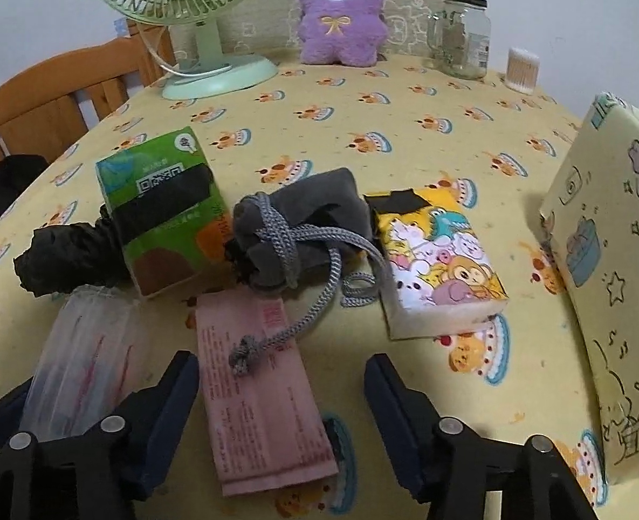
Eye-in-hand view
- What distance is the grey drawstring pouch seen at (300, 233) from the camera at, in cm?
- 11.9 centimeters.
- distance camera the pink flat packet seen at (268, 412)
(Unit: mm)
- 105 millimeters.
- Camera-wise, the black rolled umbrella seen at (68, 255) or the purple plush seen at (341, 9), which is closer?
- The black rolled umbrella.
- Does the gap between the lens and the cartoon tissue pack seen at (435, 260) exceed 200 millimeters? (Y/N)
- N.
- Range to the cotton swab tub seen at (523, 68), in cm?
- 38.9 centimeters.
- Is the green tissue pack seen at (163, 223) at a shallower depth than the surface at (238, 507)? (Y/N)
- N.
